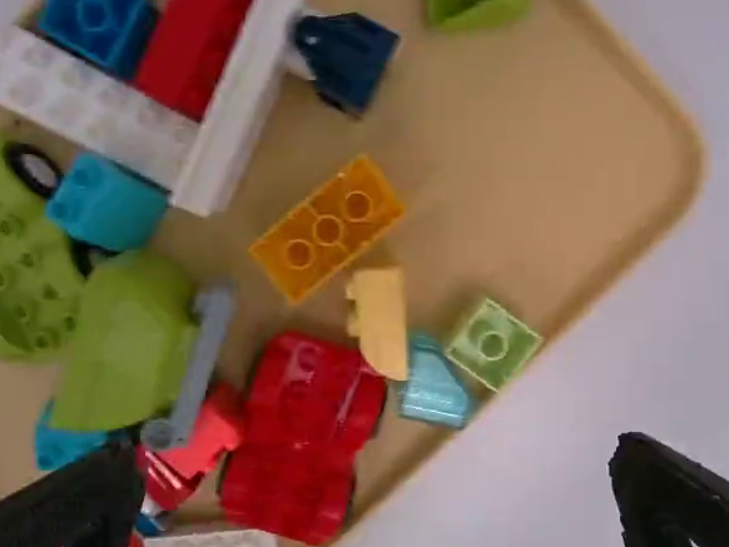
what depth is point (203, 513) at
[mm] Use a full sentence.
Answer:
The estimated depth of point (203, 513) from the camera is 245 mm.
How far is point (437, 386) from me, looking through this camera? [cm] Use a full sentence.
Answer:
From the viewpoint of this photo, point (437, 386) is 21.5 cm away.
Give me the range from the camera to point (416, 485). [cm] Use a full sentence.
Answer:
The range from the camera to point (416, 485) is 25.0 cm.
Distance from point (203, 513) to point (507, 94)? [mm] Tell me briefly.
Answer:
Straight-line distance, point (507, 94) to point (203, 513): 252 mm.
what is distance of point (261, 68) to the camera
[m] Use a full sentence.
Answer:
The distance between the lens and point (261, 68) is 0.186 m.
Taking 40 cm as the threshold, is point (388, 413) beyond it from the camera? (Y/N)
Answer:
N
